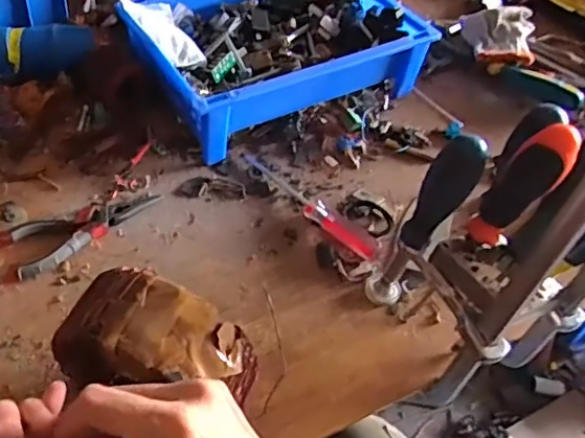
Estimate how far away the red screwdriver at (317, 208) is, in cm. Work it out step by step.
Edge pixels: (243, 158), (381, 251)
Real size across the line of sight ≈ 16.6 cm
Size in pixels = sqrt((381 - 243)^2 + (251 - 158)^2) = 166 px
Focal length ≈ 600 px
Distance = focal length * real size / size in pixels = 600 * 16.6 / 166 = 60.0 cm
